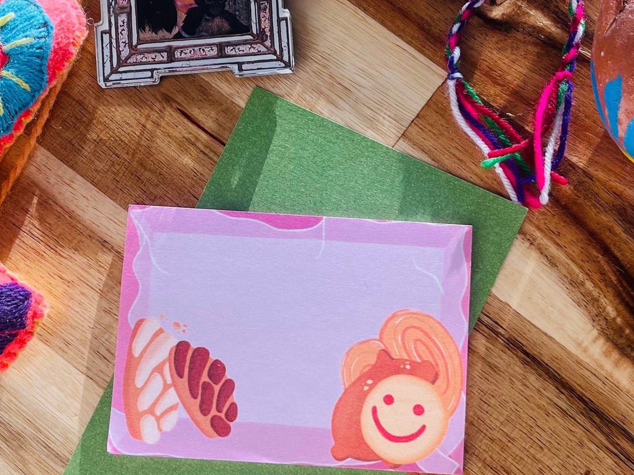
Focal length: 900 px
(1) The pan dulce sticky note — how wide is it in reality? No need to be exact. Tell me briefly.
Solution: To fit around the pan dulce sticky note, the fingers should spread 101 mm.
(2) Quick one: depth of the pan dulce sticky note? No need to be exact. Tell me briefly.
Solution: The distance between the lens and the pan dulce sticky note is 263 mm.
